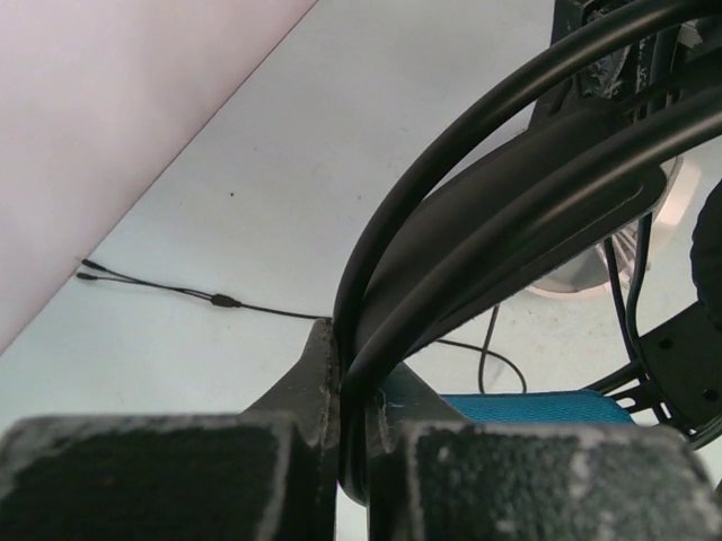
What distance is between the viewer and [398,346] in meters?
0.087

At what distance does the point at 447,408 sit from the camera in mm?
81

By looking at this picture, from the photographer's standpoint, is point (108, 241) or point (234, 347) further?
point (108, 241)

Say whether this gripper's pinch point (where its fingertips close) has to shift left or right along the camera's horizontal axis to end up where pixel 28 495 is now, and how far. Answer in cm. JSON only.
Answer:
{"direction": "left", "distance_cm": 2.0}

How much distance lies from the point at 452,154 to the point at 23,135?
548 mm

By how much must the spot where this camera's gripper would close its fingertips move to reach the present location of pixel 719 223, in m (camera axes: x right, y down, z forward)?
(0.128, -0.035, 0.020)

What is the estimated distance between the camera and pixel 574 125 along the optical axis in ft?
0.290

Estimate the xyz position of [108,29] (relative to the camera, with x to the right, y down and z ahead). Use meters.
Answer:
(-0.260, -0.248, 0.497)

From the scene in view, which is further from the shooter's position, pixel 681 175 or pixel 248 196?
pixel 248 196

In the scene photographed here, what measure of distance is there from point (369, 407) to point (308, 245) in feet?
1.634

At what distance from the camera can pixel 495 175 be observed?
0.316 feet

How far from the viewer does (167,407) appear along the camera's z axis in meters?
0.549

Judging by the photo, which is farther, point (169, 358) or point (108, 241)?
point (108, 241)

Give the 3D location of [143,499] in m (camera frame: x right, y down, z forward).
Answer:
(-0.014, 0.015, 0.031)

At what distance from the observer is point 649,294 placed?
0.491 m

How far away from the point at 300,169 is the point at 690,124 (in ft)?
1.862

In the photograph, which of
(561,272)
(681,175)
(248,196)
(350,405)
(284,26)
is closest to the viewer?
(350,405)

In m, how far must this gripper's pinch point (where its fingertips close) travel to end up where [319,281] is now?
0.416

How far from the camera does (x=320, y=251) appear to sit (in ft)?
1.884

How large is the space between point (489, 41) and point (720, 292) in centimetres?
54.7

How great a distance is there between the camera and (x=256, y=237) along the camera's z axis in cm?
59.6

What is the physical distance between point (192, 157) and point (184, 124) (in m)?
0.043

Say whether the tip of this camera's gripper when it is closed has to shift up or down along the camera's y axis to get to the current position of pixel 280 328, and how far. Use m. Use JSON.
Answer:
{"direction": "down", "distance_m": 0.048}

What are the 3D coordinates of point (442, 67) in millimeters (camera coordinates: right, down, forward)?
(105, -262, 623)

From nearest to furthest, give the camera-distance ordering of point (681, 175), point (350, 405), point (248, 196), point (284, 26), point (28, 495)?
point (28, 495), point (350, 405), point (681, 175), point (248, 196), point (284, 26)

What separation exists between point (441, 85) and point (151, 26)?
34.5 cm

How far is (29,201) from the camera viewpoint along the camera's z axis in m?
0.535
